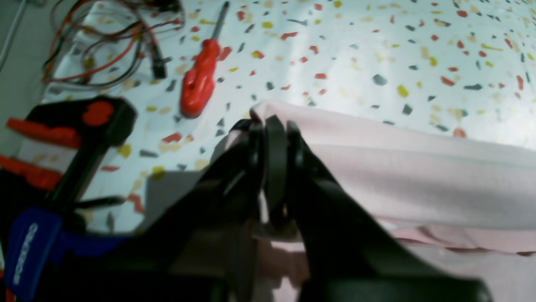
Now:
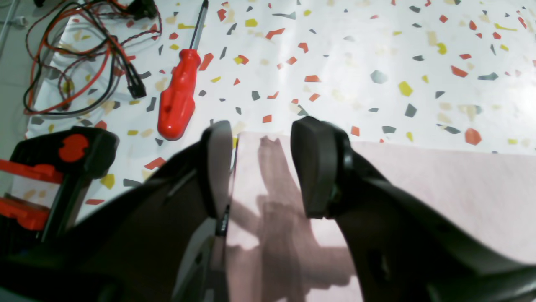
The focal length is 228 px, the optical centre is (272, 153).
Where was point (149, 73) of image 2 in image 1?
[170, 58]
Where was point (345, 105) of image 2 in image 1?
[350, 101]
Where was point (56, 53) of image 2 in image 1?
[79, 32]
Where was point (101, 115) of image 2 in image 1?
[121, 92]
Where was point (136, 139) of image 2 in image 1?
[154, 115]
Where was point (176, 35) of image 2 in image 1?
[197, 28]
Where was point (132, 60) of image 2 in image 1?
[154, 46]
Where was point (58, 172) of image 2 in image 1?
[79, 136]
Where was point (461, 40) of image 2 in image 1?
[450, 56]
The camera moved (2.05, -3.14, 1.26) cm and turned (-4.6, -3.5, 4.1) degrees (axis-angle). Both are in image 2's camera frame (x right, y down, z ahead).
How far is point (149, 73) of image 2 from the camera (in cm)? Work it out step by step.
Match in image 1: (170, 58)
Lens distortion: small
Corrected for the turn = (170, 58) rotated by (4.6, 3.5, -4.1) degrees = (176, 46)
Parallax in x = 176 - 149 = 27 px
Pixels from centre = 176 - 272 = -96 px
Depth = (focal length · move right - pixels from centre · move ahead) / parallax = (228 · 2.05 - (-96) · 1.26) / 27 = (467.4 - (-120.96)) / 27 = 588.36 / 27 = 21.8 cm
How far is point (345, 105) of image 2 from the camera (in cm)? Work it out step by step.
Match in image 1: (350, 101)
Lens distortion: small
Corrected for the turn = (350, 101) rotated by (4.6, 3.5, -4.1) degrees = (363, 74)
Parallax in y = 74 - 105 = -31 px
Pixels from centre = 74 - 153 = -79 px
Depth = (focal length · move down - pixels from centre · move ahead) / parallax = (228 · (-3.14) - (-79) · 1.26) / (-31) = (-715.92 - (-99.54)) / (-31) = -616.38 / (-31) = 19.9 cm
